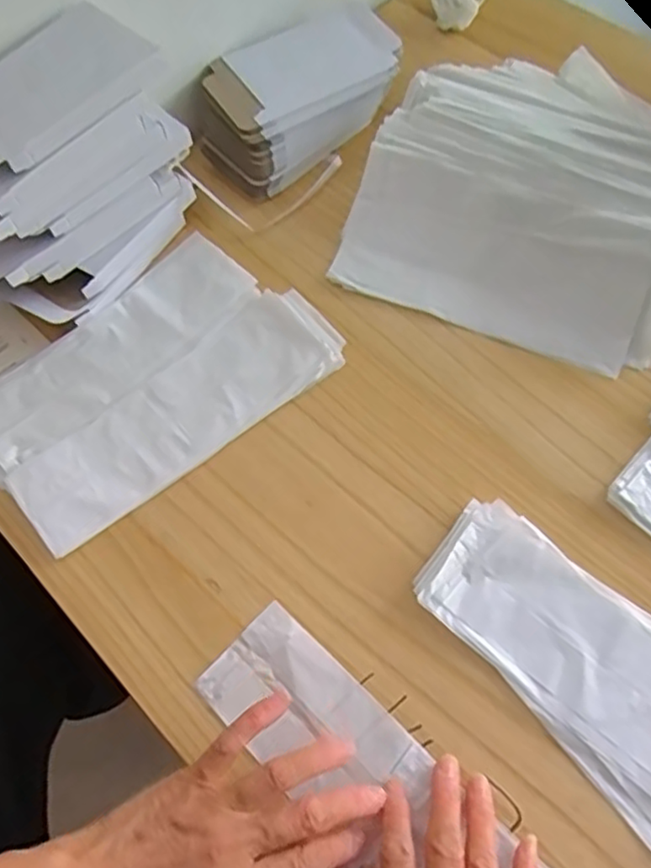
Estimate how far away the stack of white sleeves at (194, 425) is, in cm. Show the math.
Opposite edges: (28, 520), (323, 318)
Physical size ≈ 27.5 cm
Apparent size = √((323 − 28)² + (520 − 318)²) = 358 px
Focal length ≈ 660 px
Depth = focal length × physical size / apparent size = 660 × 27.5 / 358 = 50.7 cm
